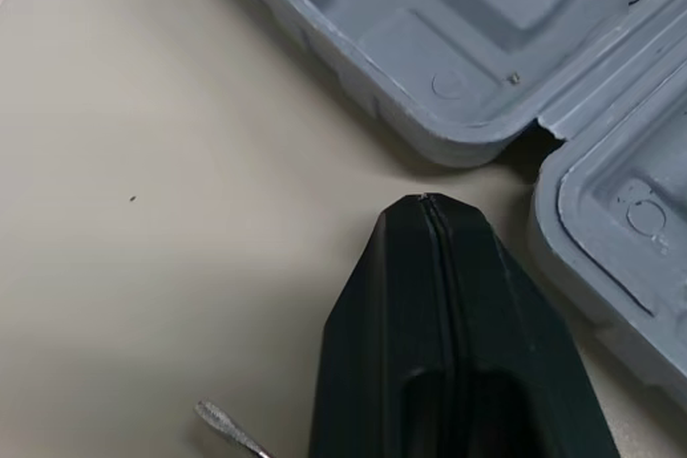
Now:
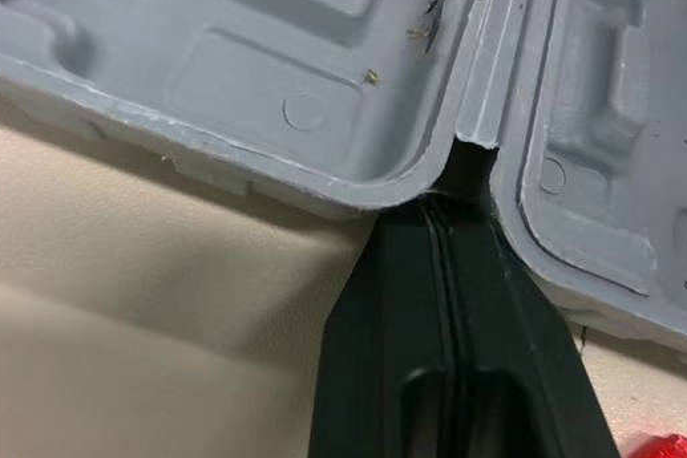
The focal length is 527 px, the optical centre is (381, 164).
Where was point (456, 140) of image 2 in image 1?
moved
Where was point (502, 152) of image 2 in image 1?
moved
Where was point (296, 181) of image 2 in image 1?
moved
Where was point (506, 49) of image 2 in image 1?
moved
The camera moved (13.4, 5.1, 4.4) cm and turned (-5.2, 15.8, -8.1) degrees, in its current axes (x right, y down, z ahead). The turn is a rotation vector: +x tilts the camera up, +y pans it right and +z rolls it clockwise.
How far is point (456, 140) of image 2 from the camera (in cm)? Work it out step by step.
Same point in image 1: it moved, so can't triangulate
Depth ≈ 8.4 cm
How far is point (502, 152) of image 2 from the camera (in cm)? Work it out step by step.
Same point in image 1: it moved, so can't triangulate
Depth ≈ 8.5 cm
